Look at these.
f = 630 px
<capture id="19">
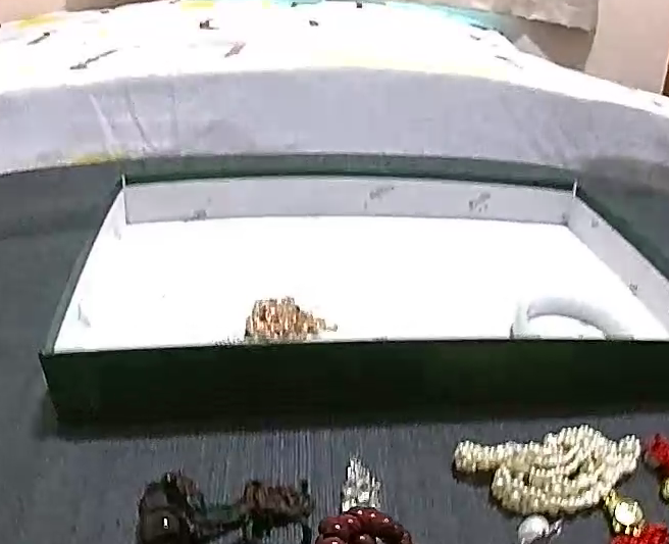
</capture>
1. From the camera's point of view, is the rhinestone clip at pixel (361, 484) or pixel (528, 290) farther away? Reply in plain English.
Pixel (528, 290) is further.
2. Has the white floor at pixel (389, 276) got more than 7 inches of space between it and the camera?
Yes.
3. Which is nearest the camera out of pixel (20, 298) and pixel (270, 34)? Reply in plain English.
Pretty sure it's pixel (20, 298).
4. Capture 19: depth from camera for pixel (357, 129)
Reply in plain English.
Its depth is about 24.9 inches.
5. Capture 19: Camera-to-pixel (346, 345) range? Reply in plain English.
Its depth is about 9.4 inches.
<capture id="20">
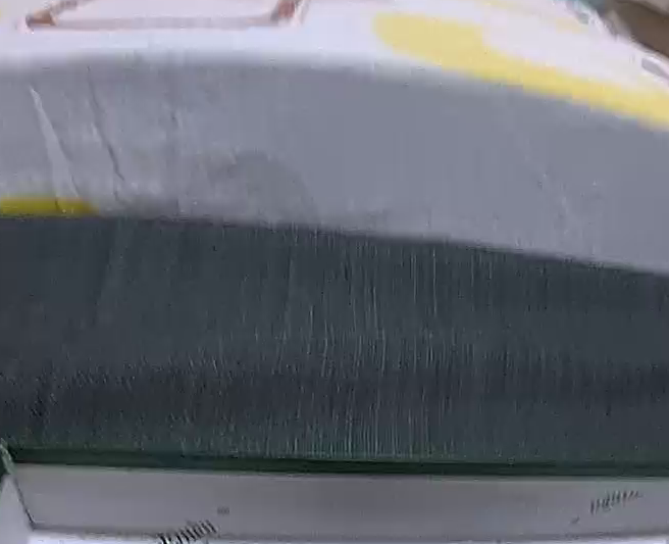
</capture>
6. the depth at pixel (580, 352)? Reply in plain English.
Looks like 11.1 inches.
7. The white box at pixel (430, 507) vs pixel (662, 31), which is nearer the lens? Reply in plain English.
The white box at pixel (430, 507) is closer to the camera.
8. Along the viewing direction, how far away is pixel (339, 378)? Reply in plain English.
That's 9.6 inches.
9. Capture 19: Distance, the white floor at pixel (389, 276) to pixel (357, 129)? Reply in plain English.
Around 12.1 inches.
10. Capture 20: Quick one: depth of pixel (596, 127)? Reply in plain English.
Around 13.6 inches.
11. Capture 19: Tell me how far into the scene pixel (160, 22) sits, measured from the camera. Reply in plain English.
Pixel (160, 22) sits about 47.7 inches away.
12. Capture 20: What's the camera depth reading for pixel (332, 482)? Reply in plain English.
It's about 6.0 inches away.
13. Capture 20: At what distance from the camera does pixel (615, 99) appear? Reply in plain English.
Pixel (615, 99) sits about 14.8 inches away.
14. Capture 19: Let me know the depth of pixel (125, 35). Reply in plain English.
Pixel (125, 35) sits about 40.2 inches away.
